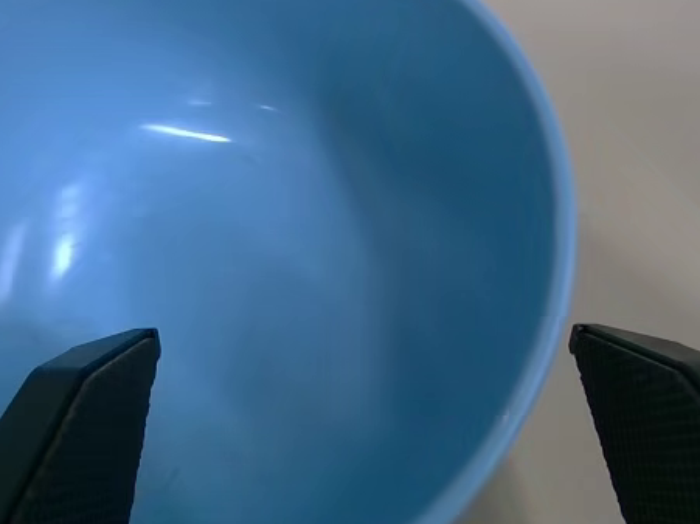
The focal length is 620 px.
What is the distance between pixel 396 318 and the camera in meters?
0.139

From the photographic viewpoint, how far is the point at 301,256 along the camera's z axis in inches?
5.99

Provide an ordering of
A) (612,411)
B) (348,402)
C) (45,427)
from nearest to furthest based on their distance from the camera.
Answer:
1. (45,427)
2. (612,411)
3. (348,402)

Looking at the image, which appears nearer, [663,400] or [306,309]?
[663,400]

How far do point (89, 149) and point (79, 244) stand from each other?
25 mm

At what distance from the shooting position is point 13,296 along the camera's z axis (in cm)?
14.7

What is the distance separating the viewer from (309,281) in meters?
0.149

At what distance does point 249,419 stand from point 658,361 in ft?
0.280

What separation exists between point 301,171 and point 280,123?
14 millimetres

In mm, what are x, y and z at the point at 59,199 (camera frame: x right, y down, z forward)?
(-76, -17, 156)

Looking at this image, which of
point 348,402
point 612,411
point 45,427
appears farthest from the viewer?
point 348,402

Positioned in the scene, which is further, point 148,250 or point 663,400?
point 148,250

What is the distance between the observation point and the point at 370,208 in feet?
0.491

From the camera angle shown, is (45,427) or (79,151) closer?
(45,427)

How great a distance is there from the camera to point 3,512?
0.179 ft

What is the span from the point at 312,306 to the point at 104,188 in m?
0.065

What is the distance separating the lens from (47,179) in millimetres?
154

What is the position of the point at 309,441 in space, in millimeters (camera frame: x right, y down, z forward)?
(-9, 39, 129)

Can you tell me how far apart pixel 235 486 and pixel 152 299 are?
0.053 meters

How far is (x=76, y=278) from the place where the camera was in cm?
15.3

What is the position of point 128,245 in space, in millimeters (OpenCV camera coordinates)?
(-58, -4, 157)

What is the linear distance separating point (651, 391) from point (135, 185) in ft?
0.428

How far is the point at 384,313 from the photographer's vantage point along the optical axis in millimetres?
140
